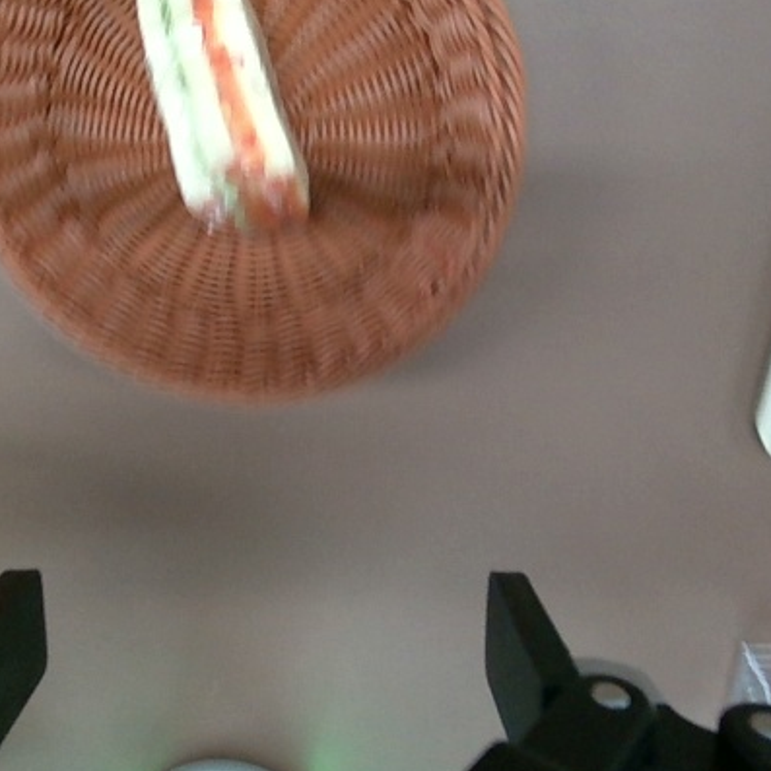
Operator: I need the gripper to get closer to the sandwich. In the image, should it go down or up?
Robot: up
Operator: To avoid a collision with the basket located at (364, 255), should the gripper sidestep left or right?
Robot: left
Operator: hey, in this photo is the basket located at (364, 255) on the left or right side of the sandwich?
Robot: right
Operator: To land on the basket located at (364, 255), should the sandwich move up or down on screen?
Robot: down
